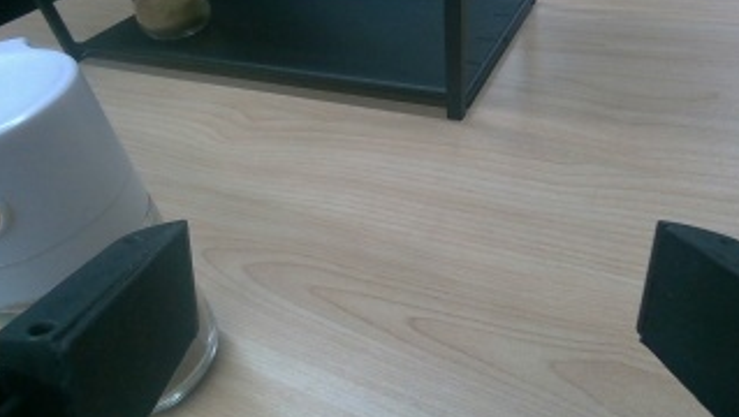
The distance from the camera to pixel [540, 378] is 19.5 cm.
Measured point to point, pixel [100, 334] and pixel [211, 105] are 35.6 cm apart.
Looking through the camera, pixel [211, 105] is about 39.6 cm away.
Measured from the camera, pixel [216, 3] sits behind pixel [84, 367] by 46.8 cm.
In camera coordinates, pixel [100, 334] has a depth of 6.4 cm.
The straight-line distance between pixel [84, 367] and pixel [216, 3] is 53.8 cm.
